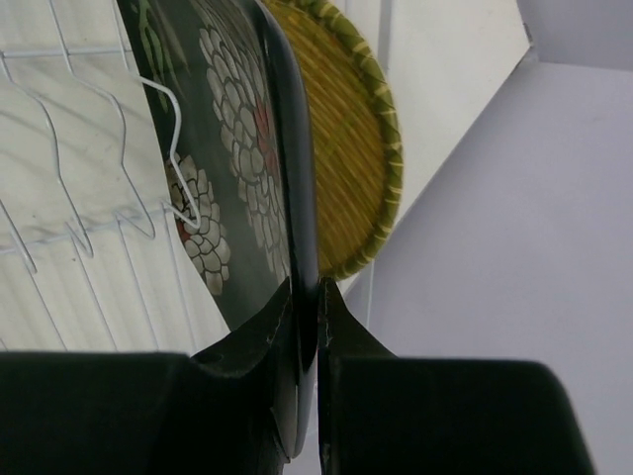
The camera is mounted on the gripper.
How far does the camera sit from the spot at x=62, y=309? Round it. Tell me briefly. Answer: Close to 30 cm.
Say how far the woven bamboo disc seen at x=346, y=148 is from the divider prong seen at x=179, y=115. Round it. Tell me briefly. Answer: ~9 cm
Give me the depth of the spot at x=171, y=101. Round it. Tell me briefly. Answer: Depth: 21 cm.
